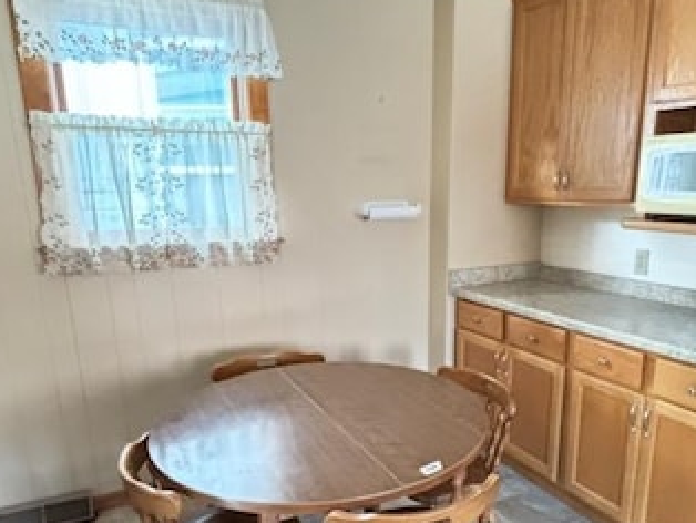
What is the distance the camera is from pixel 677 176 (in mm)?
2207

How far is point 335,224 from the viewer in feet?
10.0

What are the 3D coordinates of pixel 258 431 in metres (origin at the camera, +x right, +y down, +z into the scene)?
(-0.27, 0.53, 1.76)

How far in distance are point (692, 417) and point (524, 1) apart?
2.21 m

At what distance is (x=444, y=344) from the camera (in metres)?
3.24

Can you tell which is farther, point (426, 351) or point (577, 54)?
point (426, 351)

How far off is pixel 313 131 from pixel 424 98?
2.17 ft

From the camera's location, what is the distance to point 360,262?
313 centimetres

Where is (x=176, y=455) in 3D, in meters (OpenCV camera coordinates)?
(-0.47, 0.55, 1.61)

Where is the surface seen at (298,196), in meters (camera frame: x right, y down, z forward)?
(-0.22, -0.30, 2.96)

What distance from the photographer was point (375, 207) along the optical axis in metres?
3.06

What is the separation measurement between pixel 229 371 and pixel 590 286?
1918 mm

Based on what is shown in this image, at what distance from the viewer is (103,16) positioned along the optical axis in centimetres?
255

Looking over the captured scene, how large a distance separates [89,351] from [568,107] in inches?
97.7

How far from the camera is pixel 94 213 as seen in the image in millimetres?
2587

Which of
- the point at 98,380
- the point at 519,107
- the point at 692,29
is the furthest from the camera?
the point at 519,107

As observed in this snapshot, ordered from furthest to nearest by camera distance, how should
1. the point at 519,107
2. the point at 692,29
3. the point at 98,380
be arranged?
the point at 519,107
the point at 98,380
the point at 692,29

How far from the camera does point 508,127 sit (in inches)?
127

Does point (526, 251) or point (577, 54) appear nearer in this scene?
point (577, 54)

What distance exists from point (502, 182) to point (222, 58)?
156 cm

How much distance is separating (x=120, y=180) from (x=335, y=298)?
1.14 meters

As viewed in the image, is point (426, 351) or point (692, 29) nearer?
point (692, 29)

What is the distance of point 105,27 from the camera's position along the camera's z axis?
8.37 ft
